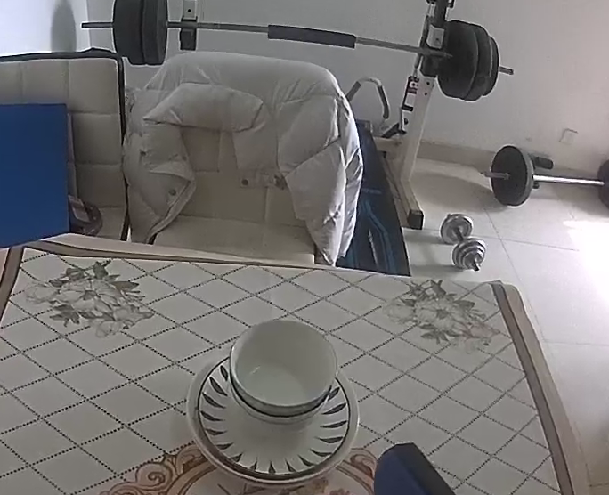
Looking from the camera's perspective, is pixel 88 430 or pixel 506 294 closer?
pixel 88 430

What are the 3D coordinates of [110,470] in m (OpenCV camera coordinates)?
(-0.211, 0.254, 0.553)

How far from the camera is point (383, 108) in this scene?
2470 millimetres

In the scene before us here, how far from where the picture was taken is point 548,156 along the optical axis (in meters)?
2.837

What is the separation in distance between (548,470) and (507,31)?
2.277 m

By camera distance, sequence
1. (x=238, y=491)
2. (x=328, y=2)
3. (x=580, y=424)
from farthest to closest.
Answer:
(x=328, y=2) → (x=580, y=424) → (x=238, y=491)

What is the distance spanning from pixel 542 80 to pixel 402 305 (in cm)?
224.8

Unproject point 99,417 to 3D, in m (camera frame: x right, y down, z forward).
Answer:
(-0.242, 0.207, 0.601)

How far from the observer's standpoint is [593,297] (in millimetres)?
2176

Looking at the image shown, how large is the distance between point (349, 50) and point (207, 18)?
0.644 metres

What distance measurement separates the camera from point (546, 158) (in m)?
2.817

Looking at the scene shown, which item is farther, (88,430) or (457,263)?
(457,263)

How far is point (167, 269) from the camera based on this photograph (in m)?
0.822

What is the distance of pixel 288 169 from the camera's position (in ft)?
4.343

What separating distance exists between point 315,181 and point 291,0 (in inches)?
51.61

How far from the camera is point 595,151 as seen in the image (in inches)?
111.40

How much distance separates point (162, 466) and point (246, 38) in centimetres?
196.2

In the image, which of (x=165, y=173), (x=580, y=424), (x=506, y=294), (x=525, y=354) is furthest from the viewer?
(x=580, y=424)

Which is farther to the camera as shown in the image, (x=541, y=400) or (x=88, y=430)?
(x=541, y=400)

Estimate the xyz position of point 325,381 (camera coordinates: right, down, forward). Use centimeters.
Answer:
(2.6, 14.2, 57.7)

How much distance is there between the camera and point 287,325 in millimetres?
611

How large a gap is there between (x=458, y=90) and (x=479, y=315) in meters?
1.490

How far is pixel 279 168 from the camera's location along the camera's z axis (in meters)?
1.332
